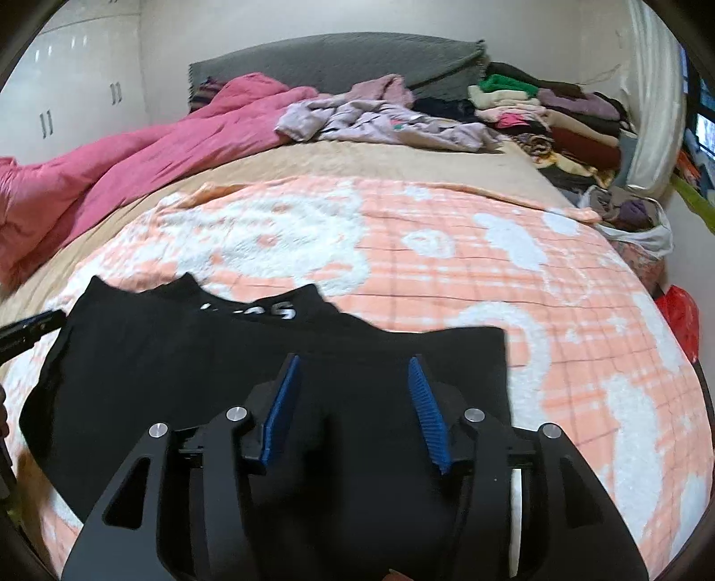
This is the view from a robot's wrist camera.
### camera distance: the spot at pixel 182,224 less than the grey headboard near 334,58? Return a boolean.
True

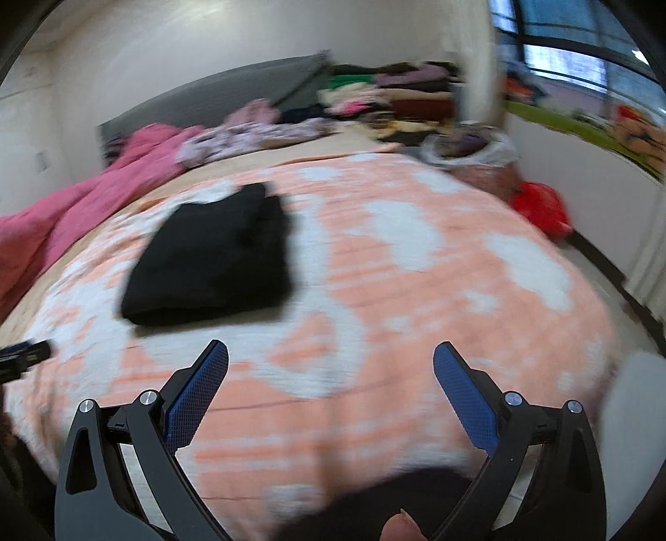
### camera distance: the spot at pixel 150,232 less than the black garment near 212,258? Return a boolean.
False

